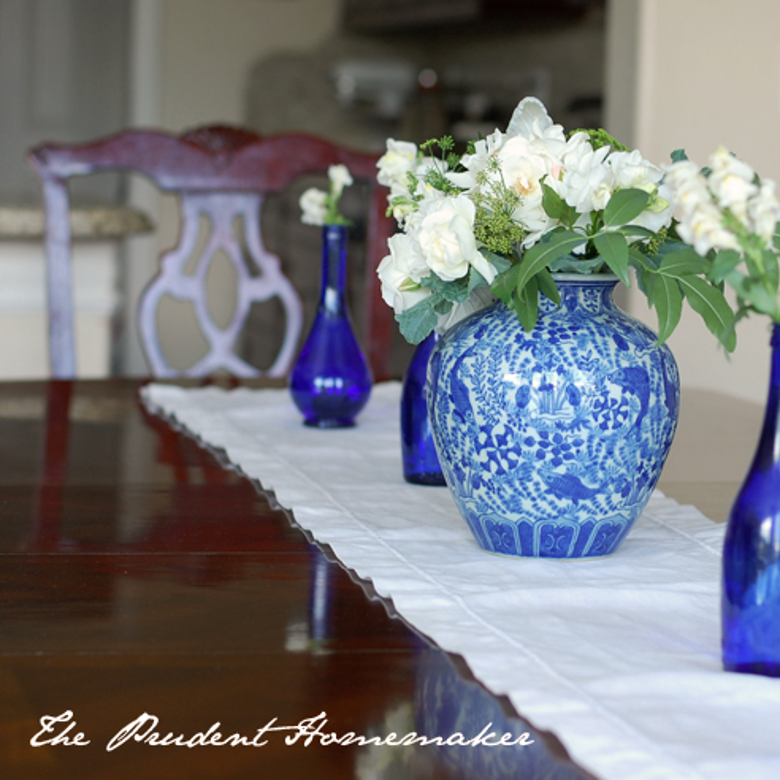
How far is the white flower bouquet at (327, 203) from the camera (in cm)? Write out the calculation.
Endpoints: (331, 164), (331, 225)
Actual span ≈ 5.1 cm
Span in the image = 225 − 164 = 61 px
Focal length ≈ 2510 px
Depth = focal length × actual span / span in the image = 2510 × 5.1 / 61 = 209.9 cm
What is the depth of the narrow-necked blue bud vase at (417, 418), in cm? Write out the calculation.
Endpoints: (422, 340), (430, 485)
Actual span ≈ 10.9 cm
Span in the image = √((430 − 422)² + (485 − 340)²) = 145 px
Depth = focal length × actual span / span in the image = 2510 × 10.9 / 145 = 188.7 cm
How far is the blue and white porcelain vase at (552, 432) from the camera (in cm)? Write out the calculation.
Endpoints: (559, 273), (559, 557)
Actual span ≈ 18.5 cm
Span in the image = 557 − 273 = 284 px
Depth = focal length × actual span / span in the image = 2510 × 18.5 / 284 = 163.5 cm
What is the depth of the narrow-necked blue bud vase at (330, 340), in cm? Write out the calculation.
Endpoints: (346, 229), (304, 421)
Actual span ≈ 16.4 cm
Span in the image = √((346 − 304)² + (421 − 229)²) = 197 px
Depth = focal length × actual span / span in the image = 2510 × 16.4 / 197 = 209.0 cm
